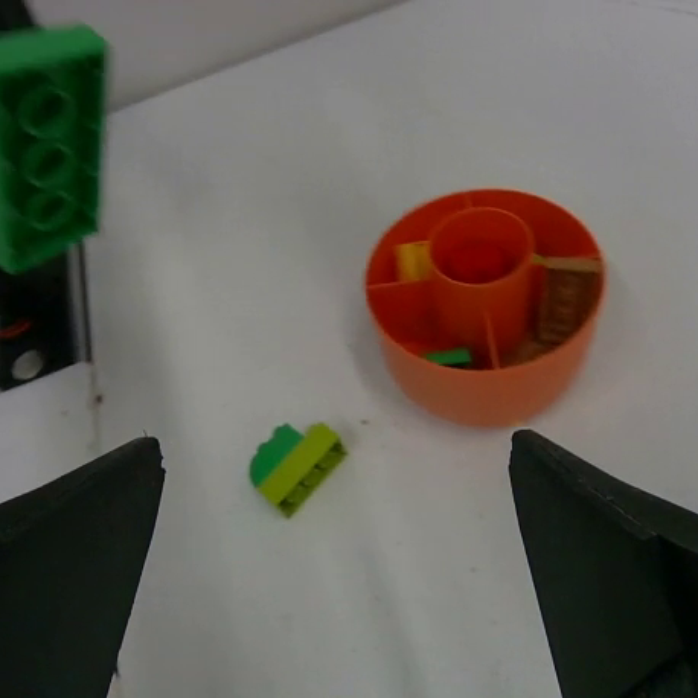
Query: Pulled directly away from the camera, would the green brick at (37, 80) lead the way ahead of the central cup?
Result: no
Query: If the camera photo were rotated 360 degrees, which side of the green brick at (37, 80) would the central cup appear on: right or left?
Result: right
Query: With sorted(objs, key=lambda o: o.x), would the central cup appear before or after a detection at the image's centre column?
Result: after
